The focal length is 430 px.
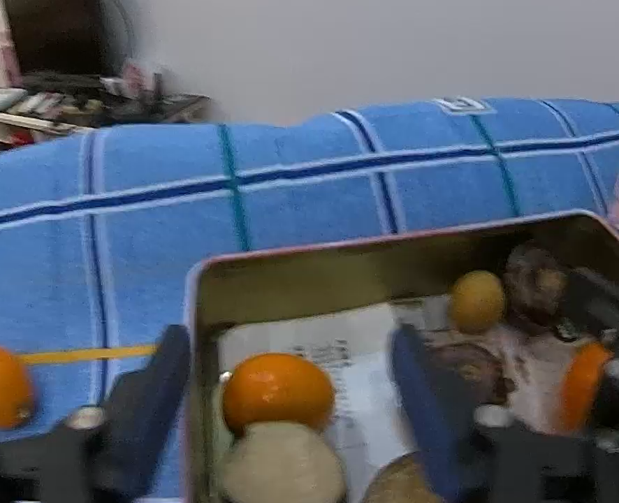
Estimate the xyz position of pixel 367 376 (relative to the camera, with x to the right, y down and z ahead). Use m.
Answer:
(0.025, 0.054, 0.176)

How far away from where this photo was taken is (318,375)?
5.83 inches

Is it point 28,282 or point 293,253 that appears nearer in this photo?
point 293,253

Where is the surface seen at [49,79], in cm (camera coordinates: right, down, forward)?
(-115.0, -75.1, 153.5)

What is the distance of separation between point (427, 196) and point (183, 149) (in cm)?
13.4

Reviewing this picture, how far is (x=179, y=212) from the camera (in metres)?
0.210

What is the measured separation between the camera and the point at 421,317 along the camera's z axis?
199 mm

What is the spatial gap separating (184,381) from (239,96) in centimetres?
140.2

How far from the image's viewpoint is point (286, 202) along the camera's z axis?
0.214 meters

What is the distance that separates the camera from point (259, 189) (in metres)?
0.214

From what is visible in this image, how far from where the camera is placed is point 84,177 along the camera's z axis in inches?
8.23

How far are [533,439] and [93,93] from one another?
1710 millimetres

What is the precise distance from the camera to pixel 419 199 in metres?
0.221

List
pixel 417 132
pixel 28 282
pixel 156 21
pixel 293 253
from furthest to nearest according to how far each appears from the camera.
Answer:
pixel 156 21
pixel 417 132
pixel 28 282
pixel 293 253

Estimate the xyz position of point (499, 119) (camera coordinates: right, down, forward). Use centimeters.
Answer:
(12.4, -8.3, 24.7)

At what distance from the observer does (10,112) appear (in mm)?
1475

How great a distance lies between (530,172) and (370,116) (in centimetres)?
10.5

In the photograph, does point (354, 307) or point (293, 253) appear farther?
point (354, 307)

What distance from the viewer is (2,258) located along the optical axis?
0.190m

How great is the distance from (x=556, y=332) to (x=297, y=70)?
1.207 metres

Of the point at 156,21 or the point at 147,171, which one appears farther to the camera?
the point at 156,21

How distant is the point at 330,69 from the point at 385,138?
1.062 meters

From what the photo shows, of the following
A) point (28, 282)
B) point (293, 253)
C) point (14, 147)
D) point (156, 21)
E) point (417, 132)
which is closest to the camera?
point (293, 253)
